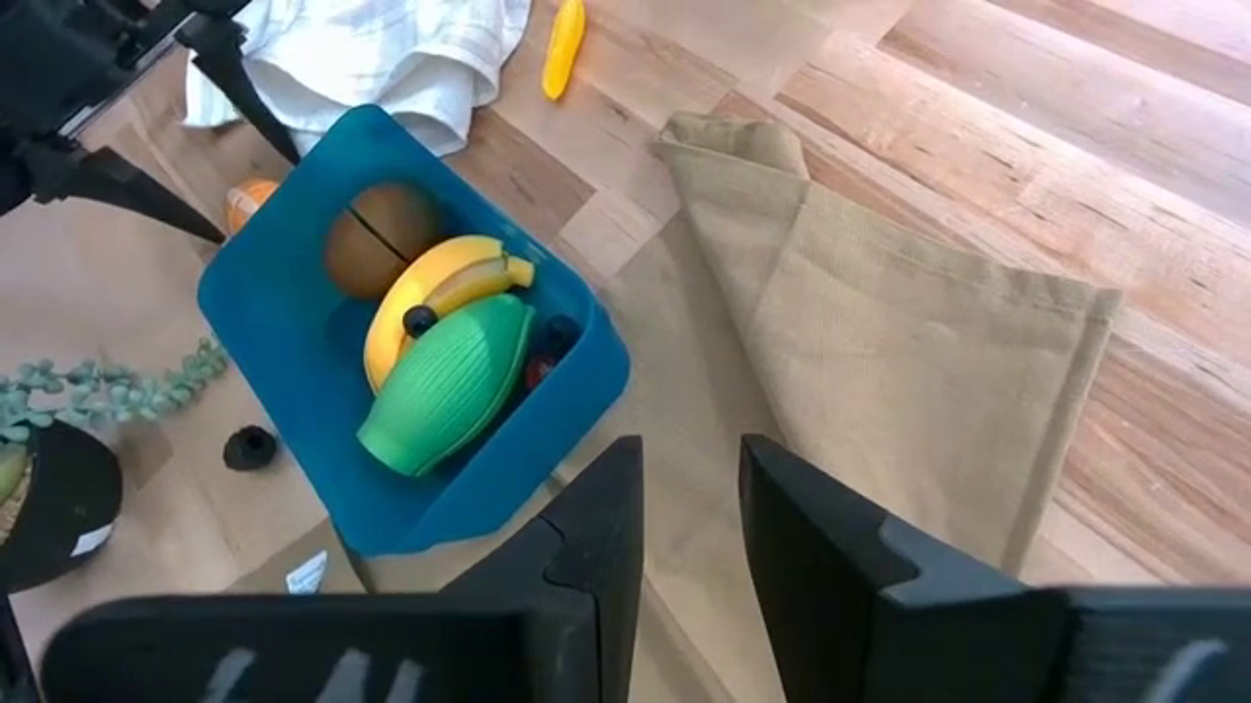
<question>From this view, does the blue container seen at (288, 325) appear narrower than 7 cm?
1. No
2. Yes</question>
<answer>1.</answer>
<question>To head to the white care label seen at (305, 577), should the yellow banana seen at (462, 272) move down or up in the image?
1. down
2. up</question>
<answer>1.</answer>
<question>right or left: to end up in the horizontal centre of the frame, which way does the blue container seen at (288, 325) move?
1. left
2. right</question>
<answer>2.</answer>
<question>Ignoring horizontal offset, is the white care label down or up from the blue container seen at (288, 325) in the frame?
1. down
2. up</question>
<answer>1.</answer>
